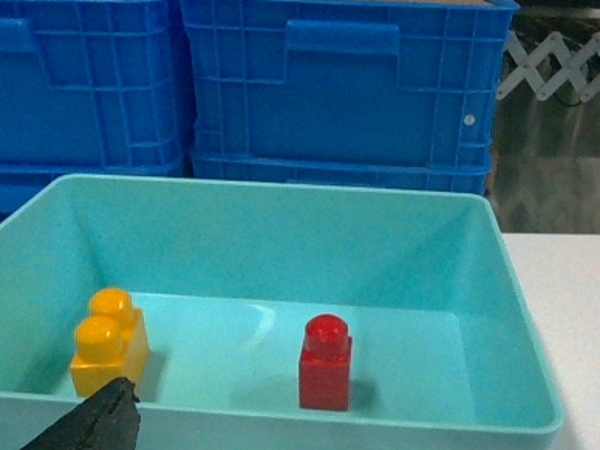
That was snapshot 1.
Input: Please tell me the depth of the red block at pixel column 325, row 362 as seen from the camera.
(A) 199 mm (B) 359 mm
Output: B
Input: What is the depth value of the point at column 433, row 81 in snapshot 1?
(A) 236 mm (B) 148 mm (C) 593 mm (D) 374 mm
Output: C
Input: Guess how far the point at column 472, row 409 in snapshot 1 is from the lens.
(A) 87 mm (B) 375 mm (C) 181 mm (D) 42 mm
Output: B
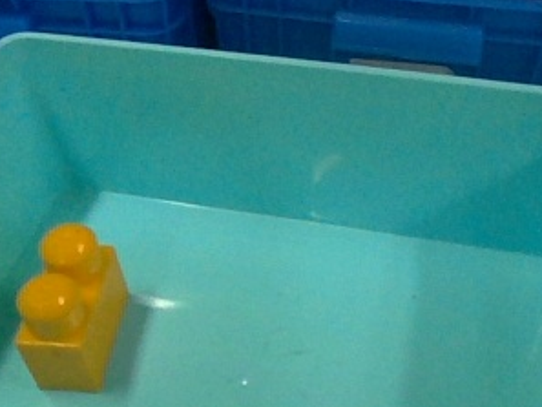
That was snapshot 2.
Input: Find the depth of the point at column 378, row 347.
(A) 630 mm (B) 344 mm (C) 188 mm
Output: B
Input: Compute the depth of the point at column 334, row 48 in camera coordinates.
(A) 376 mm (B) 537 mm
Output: B
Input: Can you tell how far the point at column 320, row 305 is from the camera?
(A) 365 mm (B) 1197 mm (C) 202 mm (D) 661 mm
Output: A
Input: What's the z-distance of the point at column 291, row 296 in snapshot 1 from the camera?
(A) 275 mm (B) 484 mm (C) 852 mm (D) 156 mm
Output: B
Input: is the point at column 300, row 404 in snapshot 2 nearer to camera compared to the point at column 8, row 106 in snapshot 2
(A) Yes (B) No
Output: A
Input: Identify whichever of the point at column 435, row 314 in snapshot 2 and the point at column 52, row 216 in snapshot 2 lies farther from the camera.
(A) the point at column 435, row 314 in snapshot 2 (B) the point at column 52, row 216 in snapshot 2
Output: B
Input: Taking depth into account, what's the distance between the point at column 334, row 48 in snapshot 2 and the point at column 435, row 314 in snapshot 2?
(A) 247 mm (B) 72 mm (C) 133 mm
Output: A
